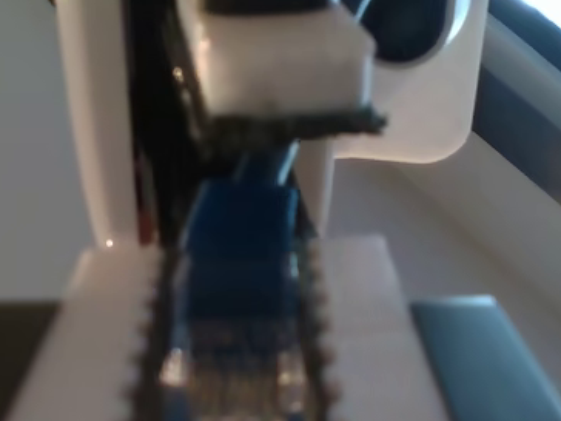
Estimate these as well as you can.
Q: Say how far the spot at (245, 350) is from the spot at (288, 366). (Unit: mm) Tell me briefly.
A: A straight line from the spot at (245, 350) to the spot at (288, 366) would be 6mm long.
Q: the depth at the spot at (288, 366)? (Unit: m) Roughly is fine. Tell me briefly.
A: Looking through the camera, the spot at (288, 366) is about 0.10m away.
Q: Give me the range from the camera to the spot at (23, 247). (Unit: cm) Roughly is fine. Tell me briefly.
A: The depth of the spot at (23, 247) is 159cm.
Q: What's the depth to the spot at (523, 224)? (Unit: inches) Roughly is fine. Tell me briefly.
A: In this image, the depth of the spot at (523, 224) is roughly 83in.
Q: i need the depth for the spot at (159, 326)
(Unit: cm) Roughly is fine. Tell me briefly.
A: The spot at (159, 326) lies at roughly 10cm from the camera.
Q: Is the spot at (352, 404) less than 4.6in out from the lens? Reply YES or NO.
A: YES
